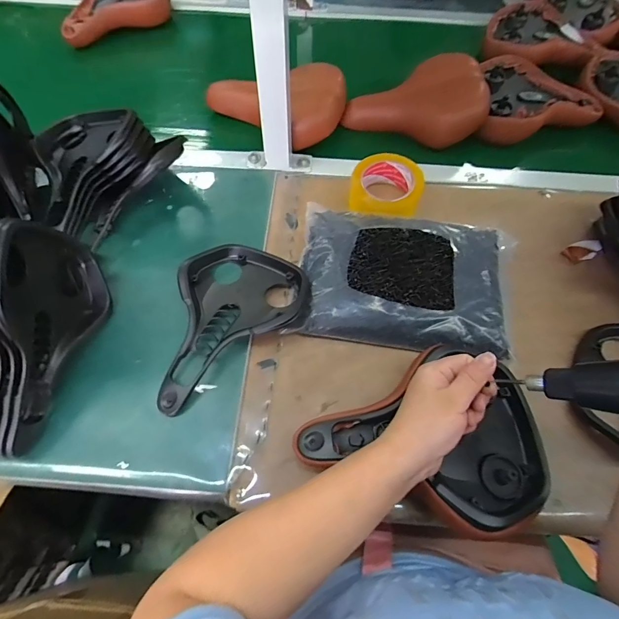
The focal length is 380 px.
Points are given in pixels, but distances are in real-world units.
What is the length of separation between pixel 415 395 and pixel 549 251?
396 mm

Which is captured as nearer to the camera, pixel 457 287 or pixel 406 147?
pixel 457 287

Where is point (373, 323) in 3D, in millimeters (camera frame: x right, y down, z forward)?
(80, 18, 480)

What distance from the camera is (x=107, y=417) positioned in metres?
0.458

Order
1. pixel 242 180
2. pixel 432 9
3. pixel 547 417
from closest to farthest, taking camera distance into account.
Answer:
pixel 547 417 < pixel 242 180 < pixel 432 9

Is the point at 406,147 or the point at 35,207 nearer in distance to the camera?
the point at 35,207

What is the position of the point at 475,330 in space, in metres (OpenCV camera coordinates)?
(0.201, 0.025, 0.465)

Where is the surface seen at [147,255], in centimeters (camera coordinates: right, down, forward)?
(-24.1, -8.0, 57.1)

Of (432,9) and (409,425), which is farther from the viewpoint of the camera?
(432,9)

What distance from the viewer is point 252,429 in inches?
17.50

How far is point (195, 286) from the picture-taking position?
51.8cm

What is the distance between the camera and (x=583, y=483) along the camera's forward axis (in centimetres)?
45.0

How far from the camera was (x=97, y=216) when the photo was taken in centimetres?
56.2

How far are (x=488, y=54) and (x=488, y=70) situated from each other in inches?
5.25

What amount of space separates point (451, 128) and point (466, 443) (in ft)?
1.541

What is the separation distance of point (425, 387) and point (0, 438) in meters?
0.440

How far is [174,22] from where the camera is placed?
2.817 ft

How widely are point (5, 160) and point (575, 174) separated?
86.0 centimetres

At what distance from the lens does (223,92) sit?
678 mm

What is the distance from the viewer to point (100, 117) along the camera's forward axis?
1.987 feet

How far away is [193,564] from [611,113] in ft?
2.563

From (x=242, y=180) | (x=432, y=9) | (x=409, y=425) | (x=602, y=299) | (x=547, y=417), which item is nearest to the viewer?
(x=409, y=425)

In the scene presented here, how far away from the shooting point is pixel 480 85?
59.7cm
